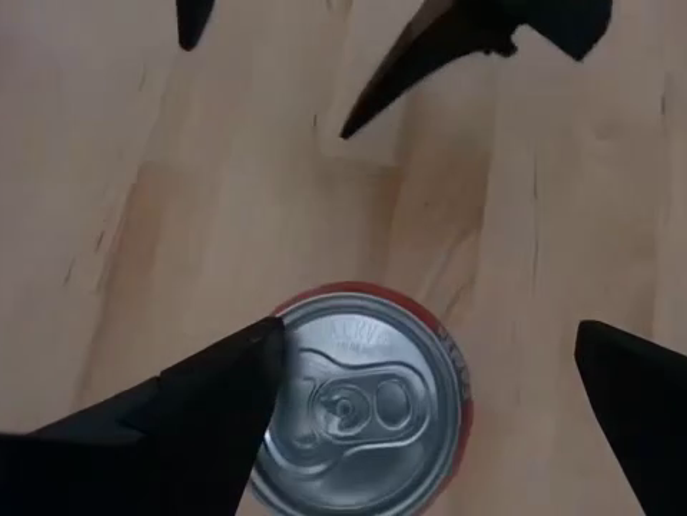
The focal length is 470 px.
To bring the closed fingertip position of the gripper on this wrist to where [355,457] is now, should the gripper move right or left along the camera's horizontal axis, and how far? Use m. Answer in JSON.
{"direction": "left", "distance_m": 0.019}

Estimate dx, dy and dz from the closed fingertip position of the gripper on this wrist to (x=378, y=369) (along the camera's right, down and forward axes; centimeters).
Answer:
(-1.3, 0.7, 0.3)

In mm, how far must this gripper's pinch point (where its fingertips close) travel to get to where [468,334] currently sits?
128

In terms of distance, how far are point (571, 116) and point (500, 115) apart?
1.61 inches

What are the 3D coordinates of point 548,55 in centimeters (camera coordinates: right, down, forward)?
(12.0, -11.9, 25.9)

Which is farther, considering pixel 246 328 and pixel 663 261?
pixel 663 261

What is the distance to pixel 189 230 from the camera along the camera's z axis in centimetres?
25.1

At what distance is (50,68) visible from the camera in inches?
10.98

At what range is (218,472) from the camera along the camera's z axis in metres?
0.077

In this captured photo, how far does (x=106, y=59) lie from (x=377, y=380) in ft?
0.858

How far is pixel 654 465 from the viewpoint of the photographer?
0.245 ft

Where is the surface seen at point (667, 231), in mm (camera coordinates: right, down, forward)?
(174, -14, 230)

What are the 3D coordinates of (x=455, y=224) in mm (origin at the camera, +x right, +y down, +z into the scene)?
(60, -18, 241)

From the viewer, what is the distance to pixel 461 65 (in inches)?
10.30

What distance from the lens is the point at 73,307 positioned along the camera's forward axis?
247 mm

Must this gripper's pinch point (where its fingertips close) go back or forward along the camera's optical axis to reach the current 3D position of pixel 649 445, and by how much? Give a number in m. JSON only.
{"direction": "back", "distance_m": 0.031}

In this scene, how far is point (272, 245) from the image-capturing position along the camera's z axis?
9.69 inches

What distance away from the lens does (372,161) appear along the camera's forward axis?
0.252 metres

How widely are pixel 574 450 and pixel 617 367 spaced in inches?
6.17

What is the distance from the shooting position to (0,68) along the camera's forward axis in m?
0.281

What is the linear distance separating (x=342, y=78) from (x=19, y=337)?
0.703 feet

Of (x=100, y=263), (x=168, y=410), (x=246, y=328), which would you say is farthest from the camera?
(x=100, y=263)

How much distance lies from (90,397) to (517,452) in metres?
0.208

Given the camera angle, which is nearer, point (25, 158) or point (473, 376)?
point (473, 376)

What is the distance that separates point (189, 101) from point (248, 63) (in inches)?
1.54

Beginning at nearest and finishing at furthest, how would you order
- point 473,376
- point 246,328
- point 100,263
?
1. point 246,328
2. point 473,376
3. point 100,263

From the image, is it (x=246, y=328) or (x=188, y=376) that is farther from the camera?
(x=246, y=328)
